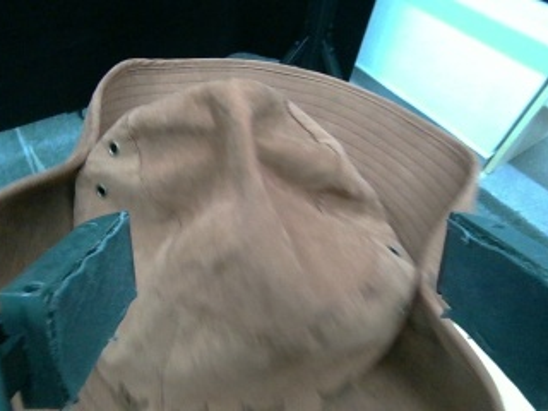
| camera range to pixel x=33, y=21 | 109.8cm |
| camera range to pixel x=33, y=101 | 130.2cm |
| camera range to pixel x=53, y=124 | 149.1cm |
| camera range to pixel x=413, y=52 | 149.4cm |
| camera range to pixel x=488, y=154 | 144.6cm |
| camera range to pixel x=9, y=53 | 112.5cm |
